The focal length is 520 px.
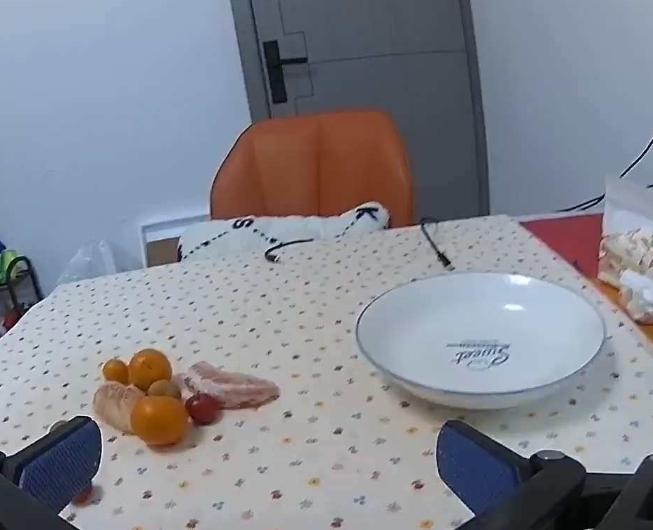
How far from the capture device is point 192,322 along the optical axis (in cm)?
61.2

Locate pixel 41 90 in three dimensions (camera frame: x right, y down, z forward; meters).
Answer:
(-1.092, -0.706, 1.759)

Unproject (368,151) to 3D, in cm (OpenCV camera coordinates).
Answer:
(9.5, -25.1, 114.5)

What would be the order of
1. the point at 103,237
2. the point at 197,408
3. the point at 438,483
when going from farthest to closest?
the point at 103,237 → the point at 197,408 → the point at 438,483

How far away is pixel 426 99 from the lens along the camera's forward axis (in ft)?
6.380

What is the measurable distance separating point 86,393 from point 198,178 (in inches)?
61.54

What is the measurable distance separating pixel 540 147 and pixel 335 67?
2.613ft

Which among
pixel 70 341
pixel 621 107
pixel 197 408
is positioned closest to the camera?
pixel 197 408

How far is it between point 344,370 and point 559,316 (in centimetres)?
20.2

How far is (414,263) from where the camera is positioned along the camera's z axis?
2.262ft

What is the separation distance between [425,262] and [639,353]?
0.333 meters

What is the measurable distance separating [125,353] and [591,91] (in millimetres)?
1261

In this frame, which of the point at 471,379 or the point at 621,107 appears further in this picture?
the point at 621,107

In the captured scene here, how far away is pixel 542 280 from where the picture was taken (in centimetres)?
47.7

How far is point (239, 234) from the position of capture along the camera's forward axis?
45.04 inches

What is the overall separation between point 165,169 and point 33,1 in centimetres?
90.3

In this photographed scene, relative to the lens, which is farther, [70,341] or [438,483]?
[70,341]

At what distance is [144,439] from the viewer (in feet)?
1.197

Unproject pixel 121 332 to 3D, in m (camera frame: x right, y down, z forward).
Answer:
(-0.252, 0.082, 0.611)

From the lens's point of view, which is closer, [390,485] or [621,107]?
[390,485]

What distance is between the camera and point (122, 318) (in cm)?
65.8

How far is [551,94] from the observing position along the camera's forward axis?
55.45 inches

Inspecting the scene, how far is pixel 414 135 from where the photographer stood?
6.508 feet
